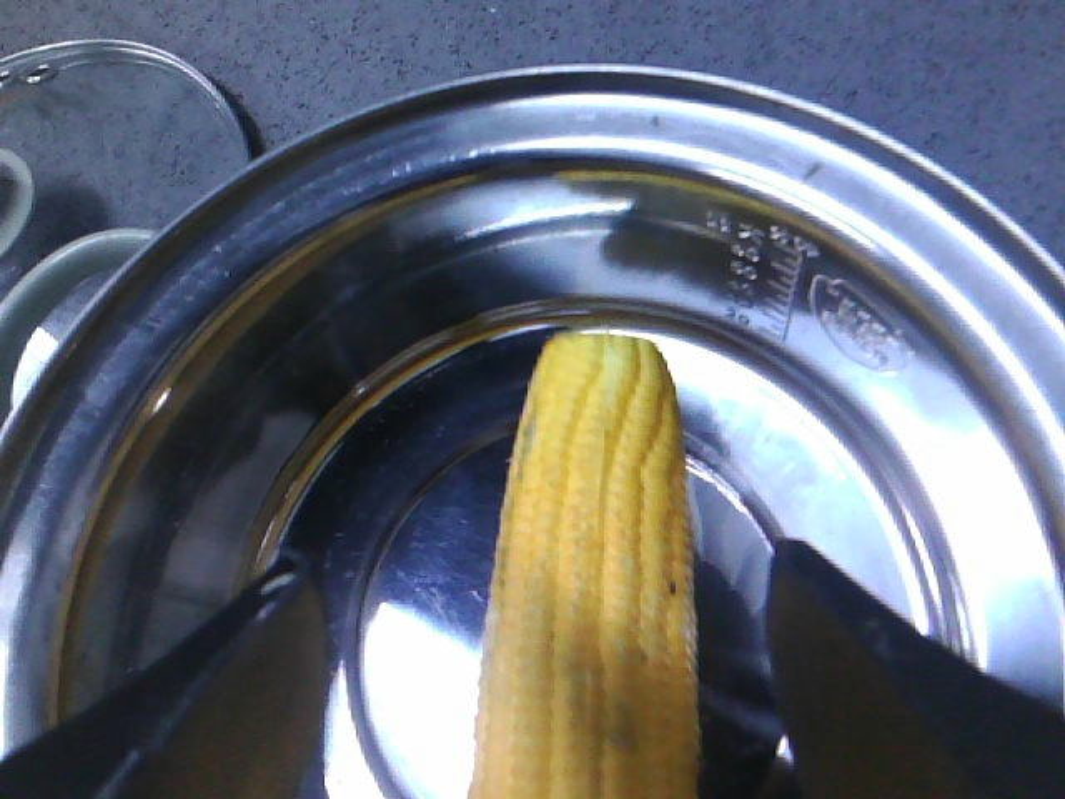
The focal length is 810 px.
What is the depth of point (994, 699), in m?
0.075
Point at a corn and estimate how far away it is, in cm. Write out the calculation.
Pixel: (591, 583)
Opposite edges: (495, 565), (693, 565)
Size in the image = 693 − 495 = 198 px
Actual size ≈ 4.5 cm
Depth = focal length × actual size ÷ size in the image = 810 × 4.5 ÷ 198 = 18.4 cm
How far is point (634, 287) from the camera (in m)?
0.221
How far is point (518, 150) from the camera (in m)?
0.198
